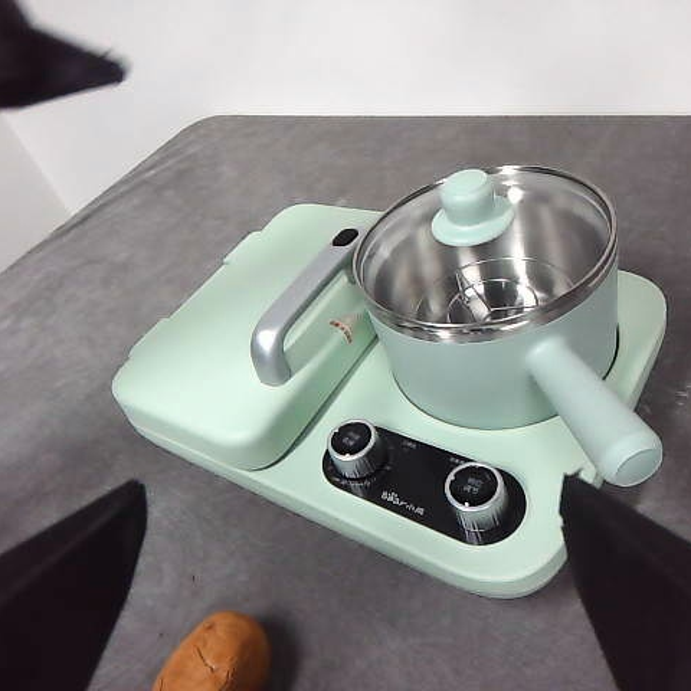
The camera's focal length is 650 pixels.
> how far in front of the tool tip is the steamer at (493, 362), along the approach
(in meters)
0.226 m
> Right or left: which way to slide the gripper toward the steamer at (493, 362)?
Right
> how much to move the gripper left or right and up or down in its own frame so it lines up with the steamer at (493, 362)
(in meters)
Right: 0.077 m, then down: 0.067 m
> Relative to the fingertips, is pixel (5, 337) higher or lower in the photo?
Higher
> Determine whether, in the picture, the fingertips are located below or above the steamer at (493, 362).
Below
